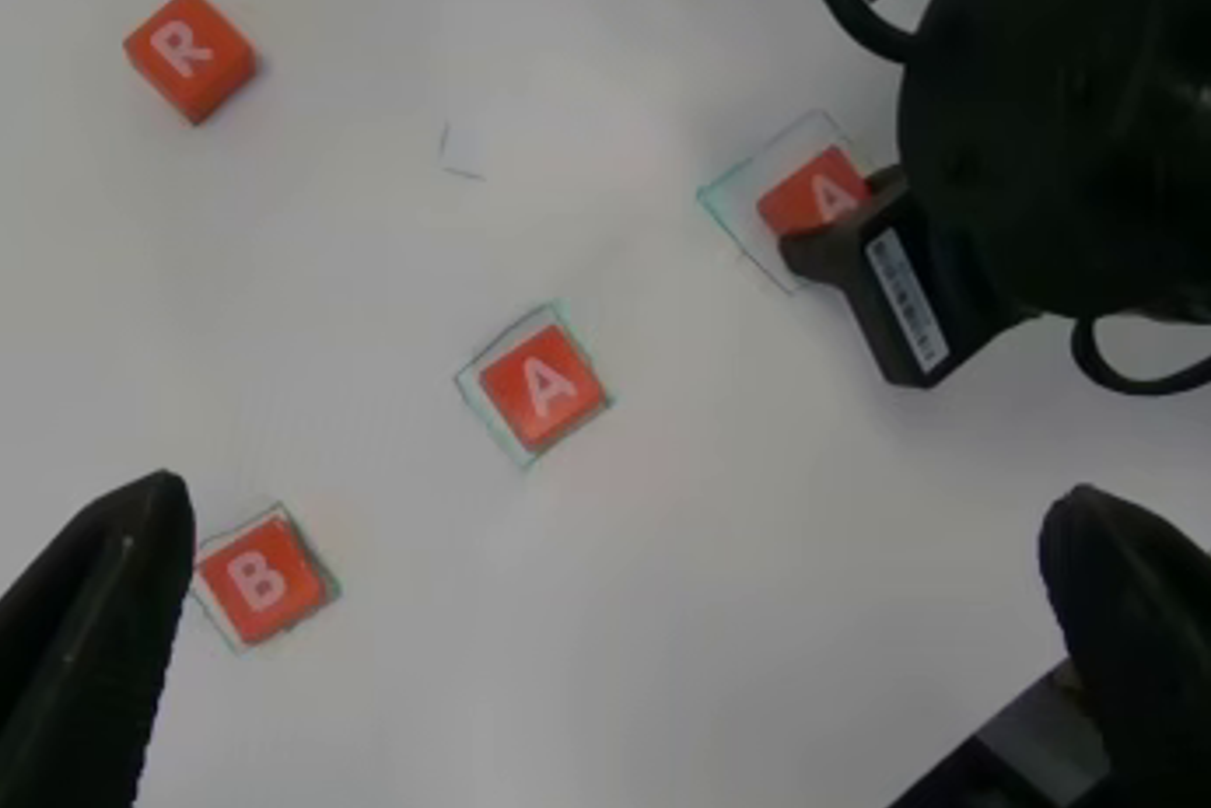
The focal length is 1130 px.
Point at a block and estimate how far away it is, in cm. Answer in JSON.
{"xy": [187, 50], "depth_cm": 36.0}
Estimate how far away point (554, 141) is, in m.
0.388
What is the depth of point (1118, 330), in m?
0.406
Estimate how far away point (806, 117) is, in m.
0.399
